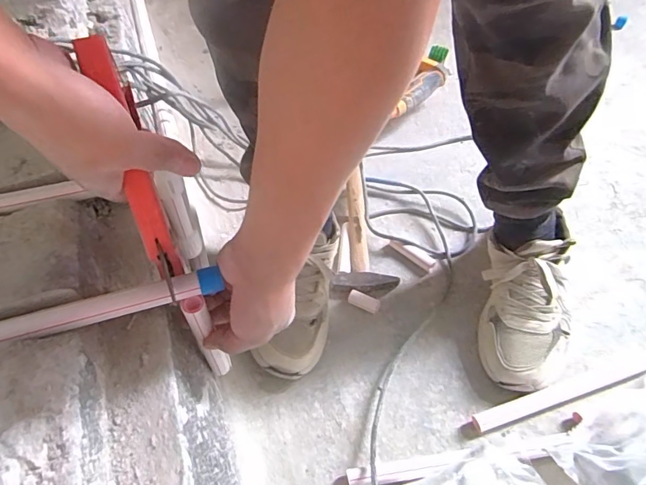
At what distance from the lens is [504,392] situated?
1.921 ft

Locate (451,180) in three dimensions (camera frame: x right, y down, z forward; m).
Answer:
(0.232, -0.112, 0.828)

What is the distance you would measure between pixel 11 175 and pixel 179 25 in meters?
0.920

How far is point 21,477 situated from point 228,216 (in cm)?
54.7

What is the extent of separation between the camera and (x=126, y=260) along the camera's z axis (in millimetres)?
454

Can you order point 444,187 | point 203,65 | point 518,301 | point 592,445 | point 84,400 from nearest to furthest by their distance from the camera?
point 84,400, point 592,445, point 518,301, point 444,187, point 203,65

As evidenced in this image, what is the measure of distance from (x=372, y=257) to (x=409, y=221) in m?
0.102

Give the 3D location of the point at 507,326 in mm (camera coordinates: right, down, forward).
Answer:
(234, 106, 580)

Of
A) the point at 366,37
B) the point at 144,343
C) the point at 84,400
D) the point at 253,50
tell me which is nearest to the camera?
the point at 366,37

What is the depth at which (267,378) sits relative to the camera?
598 millimetres

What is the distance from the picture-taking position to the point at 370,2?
0.221 meters

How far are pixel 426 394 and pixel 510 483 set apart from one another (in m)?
0.144

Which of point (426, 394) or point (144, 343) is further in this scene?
point (426, 394)

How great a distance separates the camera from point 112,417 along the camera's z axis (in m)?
0.351

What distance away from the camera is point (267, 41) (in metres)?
0.281

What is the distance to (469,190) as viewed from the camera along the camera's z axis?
2.622 ft

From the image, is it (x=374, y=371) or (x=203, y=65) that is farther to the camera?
(x=203, y=65)

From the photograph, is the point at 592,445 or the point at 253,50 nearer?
the point at 253,50

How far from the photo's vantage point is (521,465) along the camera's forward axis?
49.3 cm

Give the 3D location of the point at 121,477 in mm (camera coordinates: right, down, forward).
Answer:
(-143, 166, 324)

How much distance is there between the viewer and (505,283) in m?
0.593

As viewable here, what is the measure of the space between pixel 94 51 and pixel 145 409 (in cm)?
26.0

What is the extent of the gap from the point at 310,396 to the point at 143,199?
1.177 ft
